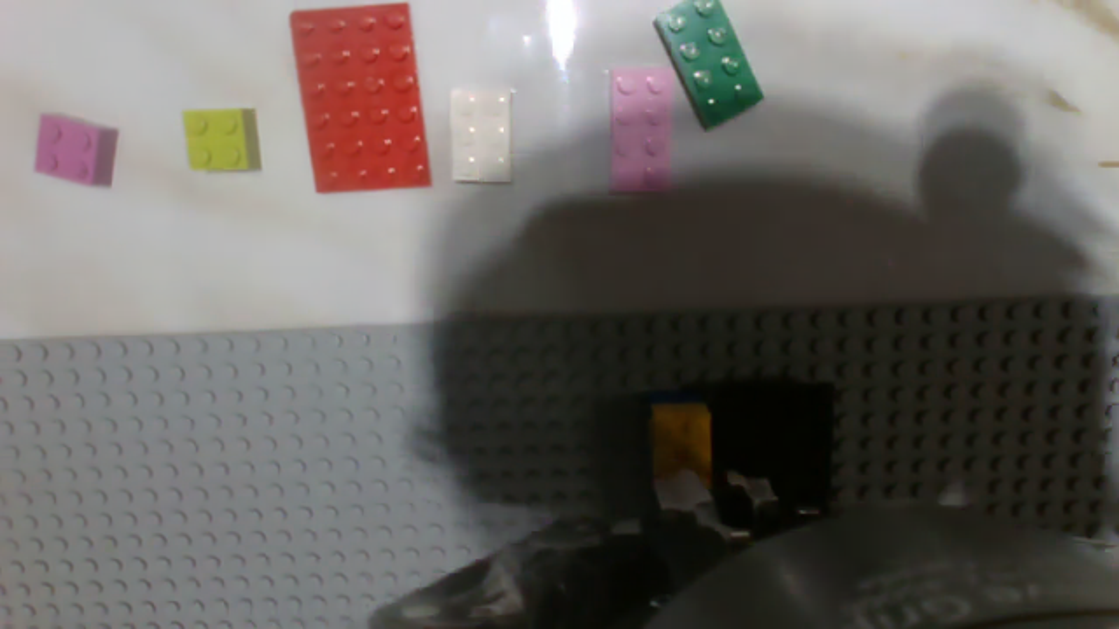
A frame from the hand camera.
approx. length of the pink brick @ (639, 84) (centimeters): 3
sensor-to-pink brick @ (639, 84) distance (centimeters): 21
